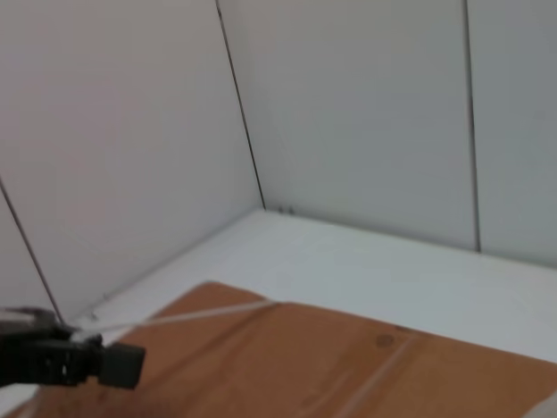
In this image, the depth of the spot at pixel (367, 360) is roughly 21.7 inches.
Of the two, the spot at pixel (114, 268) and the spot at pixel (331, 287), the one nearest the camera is the spot at pixel (331, 287).
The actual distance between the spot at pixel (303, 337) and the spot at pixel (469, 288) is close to 8.2 inches.
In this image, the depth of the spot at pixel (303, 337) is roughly 24.1 inches.
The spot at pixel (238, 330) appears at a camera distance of 25.8 inches.
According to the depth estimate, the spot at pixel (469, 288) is 25.6 inches from the camera.
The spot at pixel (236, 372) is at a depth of 22.9 inches.
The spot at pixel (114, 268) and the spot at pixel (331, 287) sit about 14.4 inches from each other.
